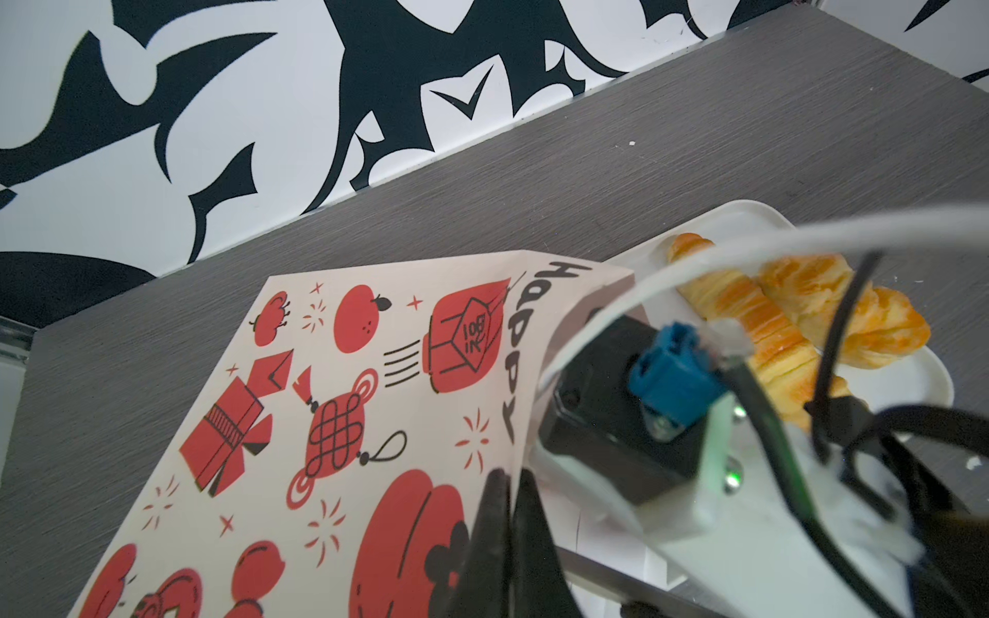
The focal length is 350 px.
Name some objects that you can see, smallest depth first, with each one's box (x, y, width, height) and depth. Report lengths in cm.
bread pastry: [758, 254, 172, 115], 25.8 cm
bread pastry: [668, 233, 183, 198], 26.3 cm
white plate: [606, 200, 348, 211], 35.7 cm

